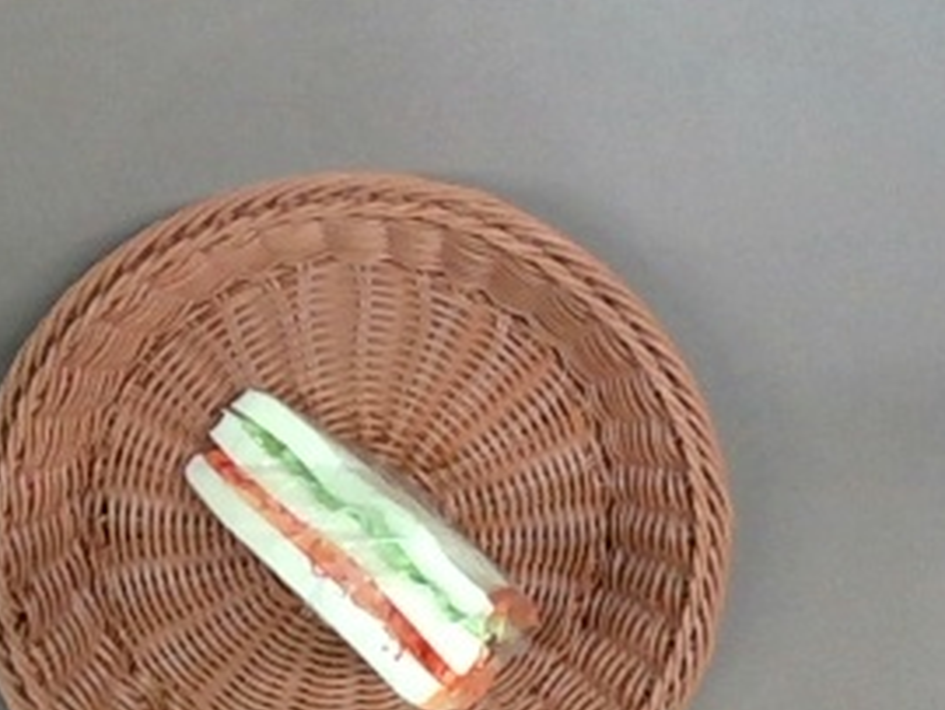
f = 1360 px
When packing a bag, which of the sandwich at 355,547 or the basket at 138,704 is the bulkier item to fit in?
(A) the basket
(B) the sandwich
A
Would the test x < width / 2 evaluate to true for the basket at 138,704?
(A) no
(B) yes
B
